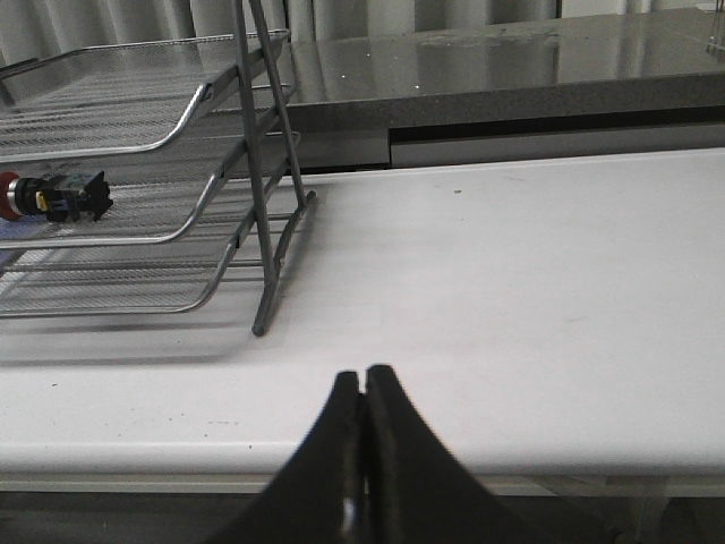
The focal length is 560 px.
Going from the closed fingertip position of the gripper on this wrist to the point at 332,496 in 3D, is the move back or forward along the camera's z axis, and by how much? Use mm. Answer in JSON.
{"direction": "back", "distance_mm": 47}

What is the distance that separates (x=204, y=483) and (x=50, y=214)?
0.234m

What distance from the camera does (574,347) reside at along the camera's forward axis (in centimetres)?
39.5

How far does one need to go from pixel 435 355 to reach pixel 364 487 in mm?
320

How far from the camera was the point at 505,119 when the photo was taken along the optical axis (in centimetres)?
68.1

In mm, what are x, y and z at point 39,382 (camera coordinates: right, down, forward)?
(-239, 92, 420)

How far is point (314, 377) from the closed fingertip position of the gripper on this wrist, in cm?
28.2

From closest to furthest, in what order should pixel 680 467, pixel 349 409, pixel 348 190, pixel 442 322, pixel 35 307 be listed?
pixel 349 409, pixel 680 467, pixel 442 322, pixel 35 307, pixel 348 190

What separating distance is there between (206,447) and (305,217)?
32.7 centimetres

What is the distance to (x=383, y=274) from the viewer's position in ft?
1.653

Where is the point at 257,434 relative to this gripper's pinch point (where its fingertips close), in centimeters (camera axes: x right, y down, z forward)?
(-6.6, 7.8, 23.3)

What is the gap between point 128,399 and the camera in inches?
15.35

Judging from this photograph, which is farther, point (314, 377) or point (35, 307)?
point (35, 307)

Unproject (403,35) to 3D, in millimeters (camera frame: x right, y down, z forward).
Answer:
(93, -460, 1155)

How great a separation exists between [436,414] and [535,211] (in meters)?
0.308

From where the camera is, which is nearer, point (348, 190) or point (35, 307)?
point (35, 307)

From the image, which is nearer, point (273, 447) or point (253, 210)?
point (273, 447)

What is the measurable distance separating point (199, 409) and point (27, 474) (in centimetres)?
11.4

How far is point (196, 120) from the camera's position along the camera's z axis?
0.382 metres

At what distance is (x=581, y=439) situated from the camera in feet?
1.063

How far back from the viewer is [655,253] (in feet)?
1.621

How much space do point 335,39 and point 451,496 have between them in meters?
1.339

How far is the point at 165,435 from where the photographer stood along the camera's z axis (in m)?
0.357

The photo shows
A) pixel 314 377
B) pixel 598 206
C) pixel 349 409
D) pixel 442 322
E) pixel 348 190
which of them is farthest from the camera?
pixel 348 190

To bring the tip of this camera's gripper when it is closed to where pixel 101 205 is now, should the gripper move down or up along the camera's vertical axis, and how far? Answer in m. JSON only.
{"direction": "up", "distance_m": 0.073}

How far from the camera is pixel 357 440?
85 mm

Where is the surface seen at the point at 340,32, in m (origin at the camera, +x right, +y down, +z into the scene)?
(-0.042, -0.518, 1.282)
